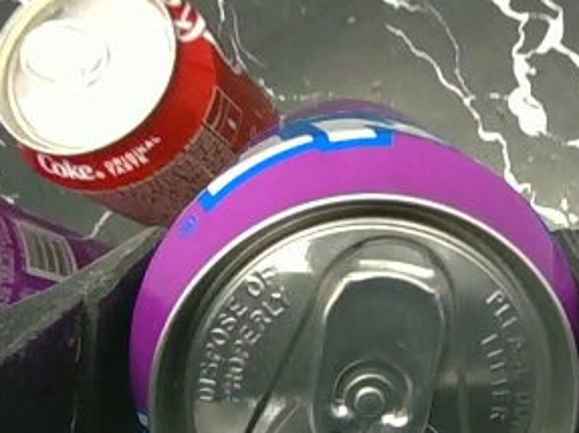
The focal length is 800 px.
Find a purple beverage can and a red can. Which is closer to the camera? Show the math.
Purple beverage can: pixel (358, 315), depth ≈ 9.9 cm
Red can: pixel (124, 103), depth ≈ 21.0 cm
Comparison: 9.9 < 21.0
Closer to the camera: purple beverage can
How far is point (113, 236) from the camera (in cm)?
32.2
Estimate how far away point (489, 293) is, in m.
0.103
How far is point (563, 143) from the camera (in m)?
0.310
